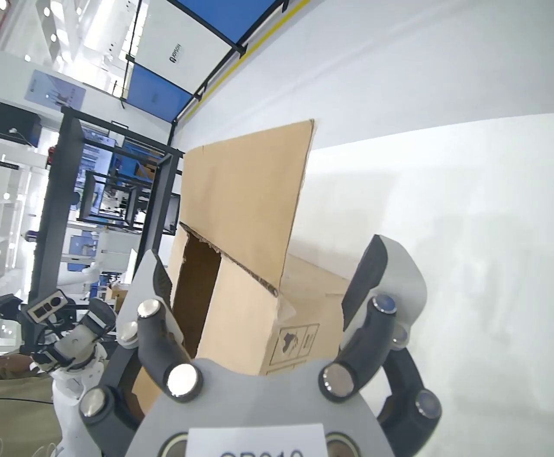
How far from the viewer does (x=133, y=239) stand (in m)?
3.06

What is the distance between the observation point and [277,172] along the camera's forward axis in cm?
15.4

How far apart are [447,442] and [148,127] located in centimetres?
426.7

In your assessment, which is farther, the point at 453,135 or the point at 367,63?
the point at 367,63

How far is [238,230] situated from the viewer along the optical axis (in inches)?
7.59

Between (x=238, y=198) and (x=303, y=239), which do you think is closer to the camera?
(x=238, y=198)

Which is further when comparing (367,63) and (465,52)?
(367,63)

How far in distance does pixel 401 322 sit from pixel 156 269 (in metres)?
0.10

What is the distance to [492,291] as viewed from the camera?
0.556 ft

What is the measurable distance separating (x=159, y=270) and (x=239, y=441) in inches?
2.90

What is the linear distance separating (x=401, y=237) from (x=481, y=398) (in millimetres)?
159

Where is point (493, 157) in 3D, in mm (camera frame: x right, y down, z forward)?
(211, -68, 180)

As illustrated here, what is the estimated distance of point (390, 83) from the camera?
95.3cm

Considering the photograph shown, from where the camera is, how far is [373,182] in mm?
274

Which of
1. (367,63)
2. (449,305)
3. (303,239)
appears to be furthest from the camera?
(367,63)

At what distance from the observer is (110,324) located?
1.172 ft

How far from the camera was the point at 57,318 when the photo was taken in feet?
1.22

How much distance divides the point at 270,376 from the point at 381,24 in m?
1.65

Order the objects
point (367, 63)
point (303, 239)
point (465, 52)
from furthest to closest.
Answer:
point (367, 63)
point (465, 52)
point (303, 239)

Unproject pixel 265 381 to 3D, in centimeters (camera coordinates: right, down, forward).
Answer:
(-0.2, 4.3, 5.8)

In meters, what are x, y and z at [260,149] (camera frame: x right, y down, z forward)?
(-0.010, -0.065, 0.174)

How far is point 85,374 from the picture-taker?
1.308ft

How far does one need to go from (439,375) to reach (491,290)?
94 mm
